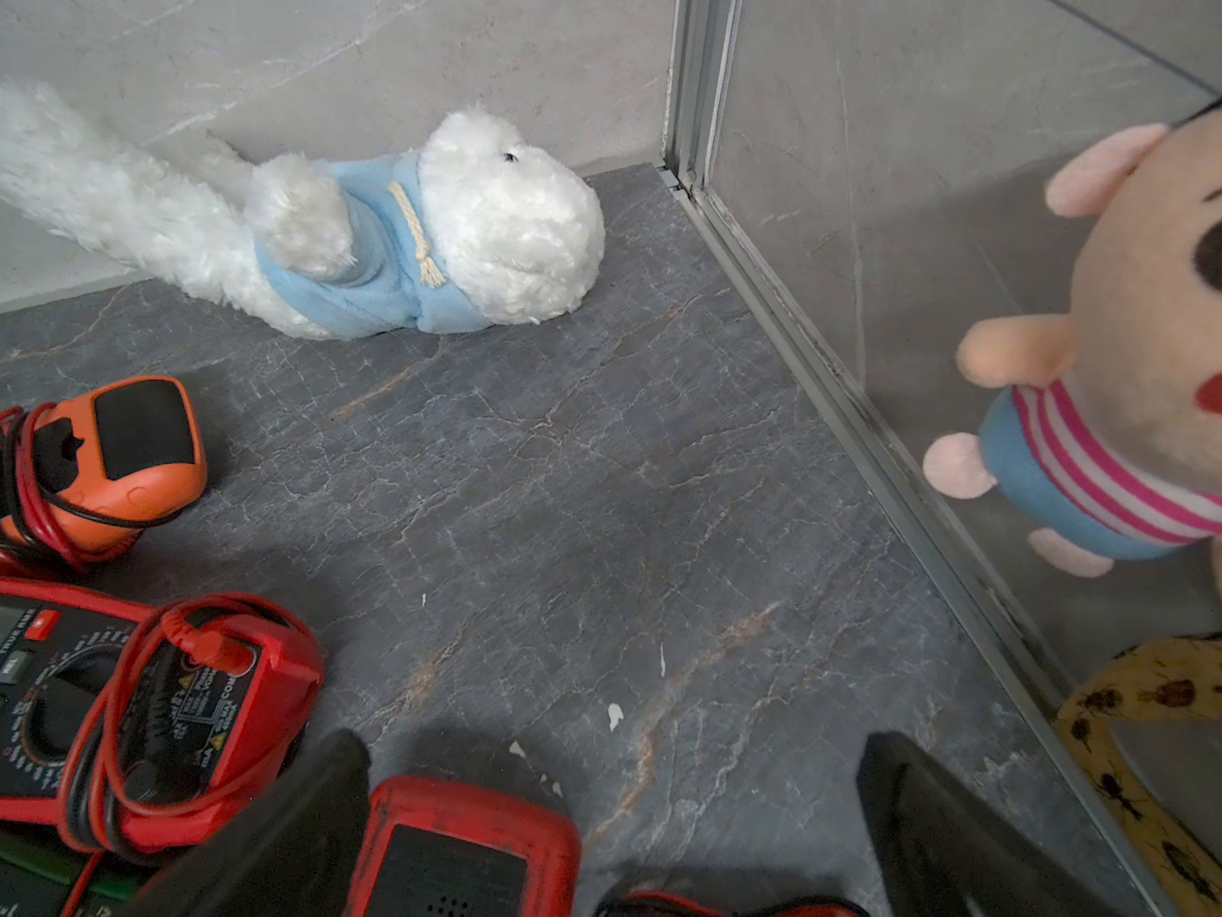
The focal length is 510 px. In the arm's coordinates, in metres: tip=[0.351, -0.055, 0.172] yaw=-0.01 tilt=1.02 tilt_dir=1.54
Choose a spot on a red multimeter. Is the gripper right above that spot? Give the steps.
Red multimeter: at (27, 651)
Going straight down, the gripper lands at: (617, 783)
Offset right in the image ≈ -0.235 m
Offset up in the image ≈ 0.039 m
Image right, in the arm's axes = (cos(yaw), sin(yaw)) = (cos(-0.01), sin(-0.01)) = (1.000, -0.010)
Image up, in the arm's axes = (-sin(yaw), cos(yaw)) = (0.010, 1.000)
Move = offset right × image right + offset up × image up = -0.235 × (1.000, -0.010) + 0.039 × (0.010, 1.000) = (-0.235, 0.041) m
Goal = tip + move = (0.351, -0.055) + (-0.235, 0.041) = (0.116, -0.014) m
Distance to move = √((-0.235)² + 0.041²) = 0.239 m
Lined up (within 0.02 m)? 0.239 ≥ 0.02, so no
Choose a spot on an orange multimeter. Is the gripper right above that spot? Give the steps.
Orange multimeter: at (79, 472)
Going straight down, the gripper lands at: (617, 783)
Offset right in the image ≈ -0.263 m
Offset up in the image ≈ 0.117 m
Image right, in the arm's axes = (cos(yaw), sin(yaw)) = (cos(-0.01), sin(-0.01)) = (1.000, -0.010)
Image up, in the arm's axes = (-sin(yaw), cos(yaw)) = (0.010, 1.000)
Move = offset right × image right + offset up × image up = -0.263 × (1.000, -0.010) + 0.117 × (0.010, 1.000) = (-0.262, 0.120) m
Goal = tip + move = (0.351, -0.055) + (-0.262, 0.120) = (0.089, 0.065) m
Distance to move = √((-0.262)² + 0.120²) = 0.288 m
Lined up (within 0.02 m)? 0.288 ≥ 0.02, so no
